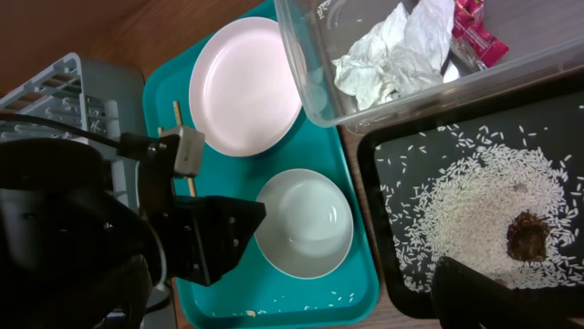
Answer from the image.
**Question:** Is the red wrapper at (469, 32) at a distance of less than 5 inches from the tips of the gripper fingers? (yes/no)
**Answer:** No.

**Question:** Tell me whether the paper at (388, 68) is above or below the gripper axis in the wrist view, and how far. In inches, please.
**Answer:** 1.3 up

**Question:** left or right of the jaws: the paper at (388, 68)
**Answer:** right

**Question:** What's the along-axis gap between the gripper tips and the paper at (388, 68), in inches?
**Answer:** 9.5

